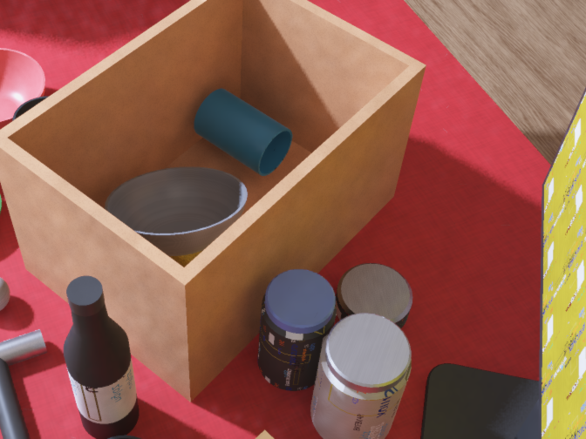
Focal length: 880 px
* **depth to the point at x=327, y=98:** 107.2 centimetres
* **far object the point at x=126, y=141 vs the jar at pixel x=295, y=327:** the point at x=126, y=141
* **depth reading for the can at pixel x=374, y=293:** 98.9 centimetres
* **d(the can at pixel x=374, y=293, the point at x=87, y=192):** 34.8 centimetres
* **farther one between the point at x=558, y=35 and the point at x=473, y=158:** the point at x=558, y=35
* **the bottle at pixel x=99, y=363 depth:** 78.1 centimetres
